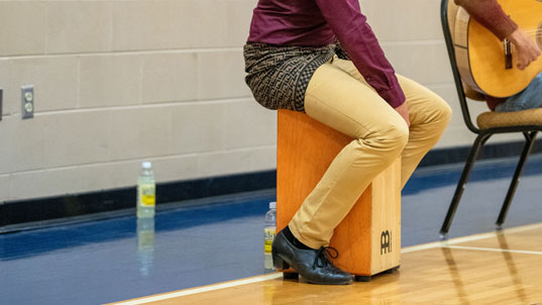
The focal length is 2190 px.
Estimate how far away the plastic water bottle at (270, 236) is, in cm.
644.9
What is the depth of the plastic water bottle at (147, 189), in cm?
839.1
